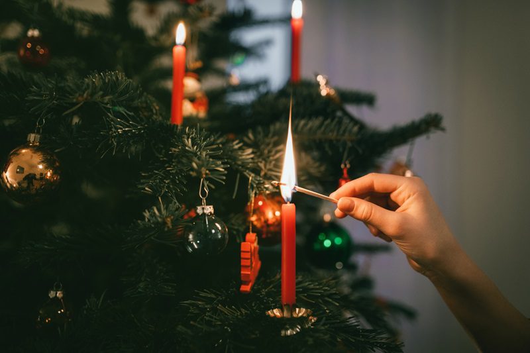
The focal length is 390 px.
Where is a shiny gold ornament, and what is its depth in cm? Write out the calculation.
Position in the image: (54, 310)
Edges: (50, 327), (59, 283)
Size in the image = sqrt((59 - 50)^2 + (327 - 283)^2) = 45 px
True size ≈ 4.1 cm
Depth = focal length * true size / size in the image = 390 * 4.1 / 45 = 35.5 cm
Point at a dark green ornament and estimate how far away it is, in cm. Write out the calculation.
Position in the image: (328, 246)
Edges: (315, 226), (343, 266)
Size in the image = sqrt((343 - 315)^2 + (266 - 226)^2) = 49 px
True size ≈ 6.1 cm
Depth = focal length * true size / size in the image = 390 * 6.1 / 49 = 48.6 cm
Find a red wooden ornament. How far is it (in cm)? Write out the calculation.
Position in the image: (250, 262)
Edges: (247, 292), (252, 233)
Size in the image = sqrt((252 - 247)^2 + (292 - 233)^2) = 59 px
True size ≈ 5.0 cm
Depth = focal length * true size / size in the image = 390 * 5.0 / 59 = 33.1 cm
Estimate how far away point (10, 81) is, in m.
0.342
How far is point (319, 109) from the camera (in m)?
0.477
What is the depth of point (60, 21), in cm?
46.3
